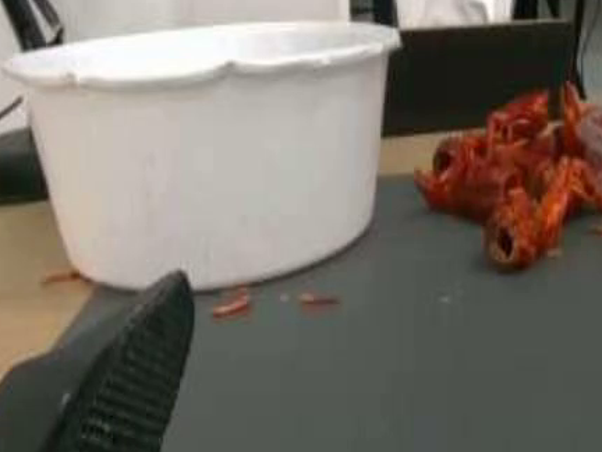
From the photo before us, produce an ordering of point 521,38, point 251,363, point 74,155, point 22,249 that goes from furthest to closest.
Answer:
point 521,38 > point 22,249 > point 74,155 > point 251,363

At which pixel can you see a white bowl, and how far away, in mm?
[205, 147], 332 mm

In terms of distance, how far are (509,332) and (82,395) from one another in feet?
0.742

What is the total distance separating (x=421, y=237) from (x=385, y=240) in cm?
2.1

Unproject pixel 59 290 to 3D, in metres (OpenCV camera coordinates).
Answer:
(-0.130, 0.026, 0.398)

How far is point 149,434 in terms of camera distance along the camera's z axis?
10.8 cm

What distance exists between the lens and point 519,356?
268mm

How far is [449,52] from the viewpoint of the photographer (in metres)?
0.640

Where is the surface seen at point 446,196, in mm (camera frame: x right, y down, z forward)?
(94, -14, 432)

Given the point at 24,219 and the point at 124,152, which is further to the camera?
the point at 24,219

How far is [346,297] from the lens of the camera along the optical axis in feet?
1.106

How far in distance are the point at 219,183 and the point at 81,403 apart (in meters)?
0.250

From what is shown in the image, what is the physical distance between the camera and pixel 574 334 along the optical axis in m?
0.278

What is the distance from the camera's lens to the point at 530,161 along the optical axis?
0.424 metres

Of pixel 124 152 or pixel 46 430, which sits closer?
pixel 46 430

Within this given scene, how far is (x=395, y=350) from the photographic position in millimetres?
284

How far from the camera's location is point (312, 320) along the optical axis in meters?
0.320

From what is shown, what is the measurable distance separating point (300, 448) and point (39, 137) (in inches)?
8.38
